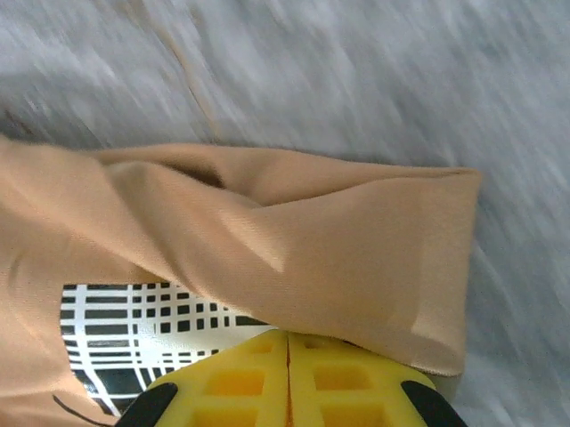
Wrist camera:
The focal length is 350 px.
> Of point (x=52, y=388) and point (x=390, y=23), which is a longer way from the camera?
I think point (x=52, y=388).
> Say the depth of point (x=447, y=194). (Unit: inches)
The camera is 3 inches from point (x=447, y=194).
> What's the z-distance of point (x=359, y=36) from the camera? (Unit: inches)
Close to 3 inches.
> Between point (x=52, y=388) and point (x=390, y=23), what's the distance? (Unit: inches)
Roughly 5 inches in a straight line.
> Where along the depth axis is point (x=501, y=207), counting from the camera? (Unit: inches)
The depth is 3 inches.
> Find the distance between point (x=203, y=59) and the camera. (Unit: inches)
Point (x=203, y=59) sits about 3 inches away.
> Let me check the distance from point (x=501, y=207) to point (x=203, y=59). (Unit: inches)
I'd say 3 inches.
